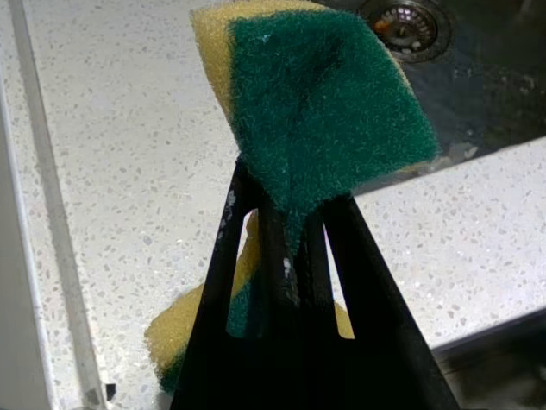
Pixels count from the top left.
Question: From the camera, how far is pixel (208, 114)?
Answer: 0.396 m.

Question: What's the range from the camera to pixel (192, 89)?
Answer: 0.406 m.

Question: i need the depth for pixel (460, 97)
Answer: 0.670 m.

